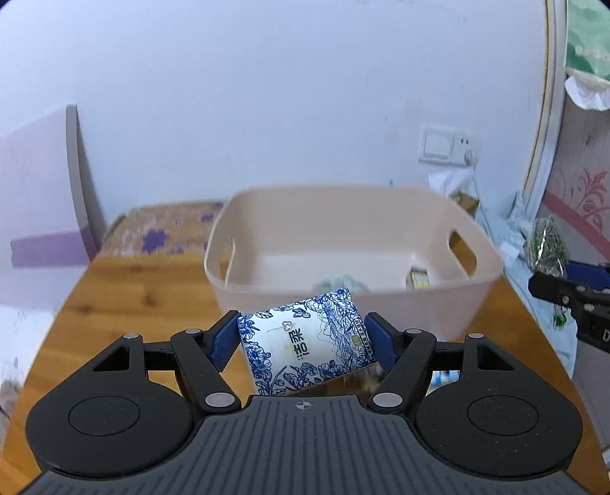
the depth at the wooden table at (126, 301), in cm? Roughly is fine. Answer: 35 cm.
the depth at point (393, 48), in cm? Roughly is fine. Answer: 45 cm.
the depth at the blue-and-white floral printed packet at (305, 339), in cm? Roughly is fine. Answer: 13 cm.
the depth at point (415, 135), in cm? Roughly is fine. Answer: 56 cm.
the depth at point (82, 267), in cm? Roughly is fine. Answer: 54 cm.
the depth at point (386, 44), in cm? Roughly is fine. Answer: 44 cm.
